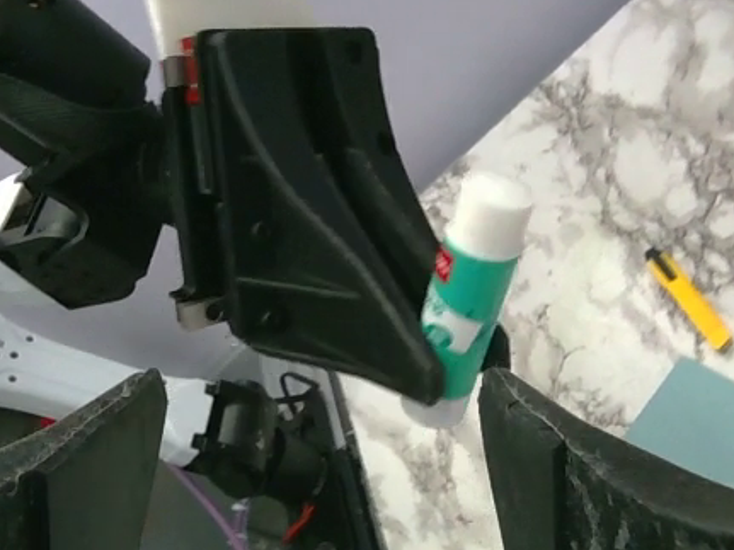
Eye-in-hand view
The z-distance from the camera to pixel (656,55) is 620 millimeters.
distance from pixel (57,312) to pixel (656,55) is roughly 720 millimeters
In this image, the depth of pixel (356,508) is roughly 581 millimeters.
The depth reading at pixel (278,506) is 638 millimeters.
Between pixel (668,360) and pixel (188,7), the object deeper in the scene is pixel (668,360).
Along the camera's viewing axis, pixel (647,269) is 511 millimeters out.
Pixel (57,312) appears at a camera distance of 812 millimeters.
